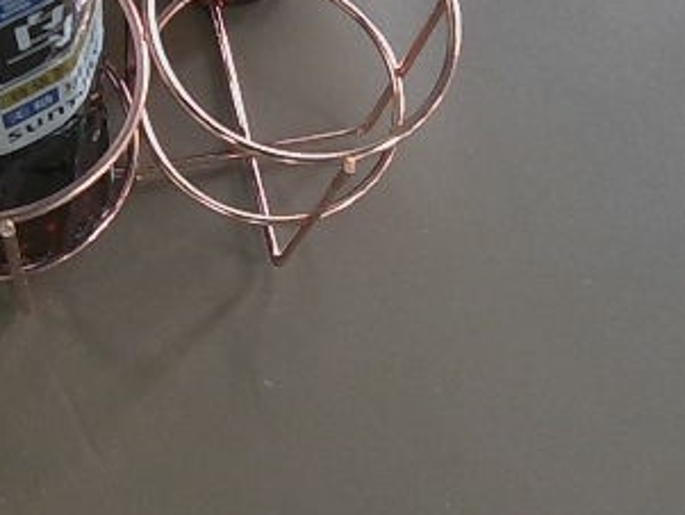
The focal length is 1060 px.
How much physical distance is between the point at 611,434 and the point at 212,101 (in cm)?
19.1

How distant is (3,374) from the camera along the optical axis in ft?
1.152

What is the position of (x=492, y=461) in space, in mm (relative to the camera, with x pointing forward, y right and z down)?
(384, 53, 72)

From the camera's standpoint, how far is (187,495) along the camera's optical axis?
35.6cm

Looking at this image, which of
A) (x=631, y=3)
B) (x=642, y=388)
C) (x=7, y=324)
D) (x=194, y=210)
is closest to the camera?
(x=7, y=324)

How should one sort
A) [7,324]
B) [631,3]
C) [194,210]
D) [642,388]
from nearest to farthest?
1. [7,324]
2. [194,210]
3. [642,388]
4. [631,3]

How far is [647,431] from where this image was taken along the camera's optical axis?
1.316 feet

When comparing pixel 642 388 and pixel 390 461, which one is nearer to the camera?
pixel 390 461

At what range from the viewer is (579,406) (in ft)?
1.302

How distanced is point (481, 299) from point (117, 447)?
0.142m

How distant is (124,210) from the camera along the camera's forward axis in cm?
37.4

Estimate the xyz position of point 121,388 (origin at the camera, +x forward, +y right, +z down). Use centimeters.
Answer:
(35.9, -7.5, 4.4)

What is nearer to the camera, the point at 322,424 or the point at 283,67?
the point at 322,424

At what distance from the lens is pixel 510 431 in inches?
15.30

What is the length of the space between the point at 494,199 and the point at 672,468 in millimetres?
117

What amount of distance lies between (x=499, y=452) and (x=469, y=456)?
1.1cm

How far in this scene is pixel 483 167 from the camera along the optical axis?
412 mm

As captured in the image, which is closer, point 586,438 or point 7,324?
point 7,324

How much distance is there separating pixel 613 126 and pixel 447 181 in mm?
76

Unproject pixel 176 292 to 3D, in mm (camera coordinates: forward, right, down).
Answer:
(372, -58, 12)

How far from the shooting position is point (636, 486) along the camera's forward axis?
0.395 m

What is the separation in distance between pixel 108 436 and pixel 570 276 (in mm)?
181

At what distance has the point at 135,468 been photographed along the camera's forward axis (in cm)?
35.4
